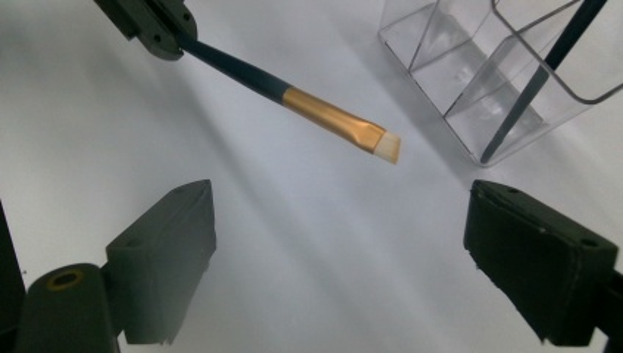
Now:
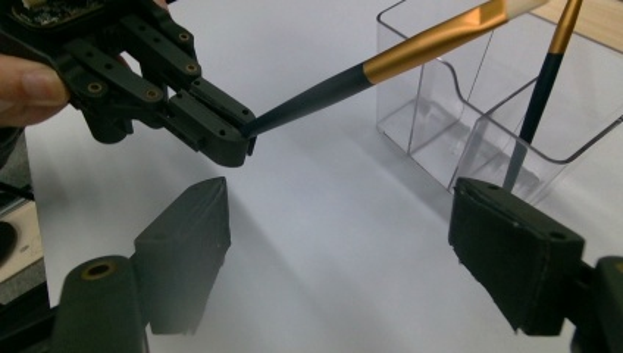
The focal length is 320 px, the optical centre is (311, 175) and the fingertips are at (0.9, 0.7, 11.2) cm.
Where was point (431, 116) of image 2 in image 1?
[442, 31]
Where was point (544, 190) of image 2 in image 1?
[546, 134]
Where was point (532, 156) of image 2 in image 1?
[554, 89]
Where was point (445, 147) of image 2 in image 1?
[450, 69]
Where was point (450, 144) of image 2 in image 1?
[456, 67]
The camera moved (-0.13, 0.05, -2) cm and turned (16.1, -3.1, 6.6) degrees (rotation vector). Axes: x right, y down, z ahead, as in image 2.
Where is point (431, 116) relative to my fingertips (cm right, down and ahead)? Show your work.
Same point in image 1: (442, 31)
Lens distortion: small, but the shift is too small to rely on once the turn is undone
Estimated depth ≈ 19.9 cm
Right of the camera = (x − centre x) × depth ÷ focal length = (431 − 311) × 19.9 ÷ 320 = 7.5 cm
Down from the camera = (y − centre y) × depth ÷ focal length = (116 − 175) × 19.9 ÷ 320 = -3.7 cm
Offset = (right, down, depth) − fingertips = (7.5, -3.7, 19.9) − (0.9, 0.7, 11.2) = (6.6, -4.4, 8.7) cm
Between the fingers? no
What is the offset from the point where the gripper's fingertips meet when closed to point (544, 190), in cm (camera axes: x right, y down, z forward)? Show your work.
Same point in image 1: (546, 134)
Lens distortion: small
Without the rotation = (546, 134) rotated by (-16.1, 3.1, -6.6) degrees = (570, 196)
Disparity in x = 570 − 544 = 26 px
Pixels from centre = 570 − 311 = 259 px
Depth = (focal length × move right − pixels from centre × move ahead) ÷ disparity = (320 × (-0.13) − 259 × (-2)) ÷ 26 = (-41.6 − (-518)) ÷ 26 = 476.4 ÷ 26 = 18.3 cm
Right of the camera ≈ 13.5 cm
Down from the camera ≈ 0.9 cm
Offset = (right, down, depth) − fingertips = (13.5, 0.9, 18.3) − (0.9, 0.7, 11.2) = (12.6, 0.2, 7.1) cm
Between the fingers? no
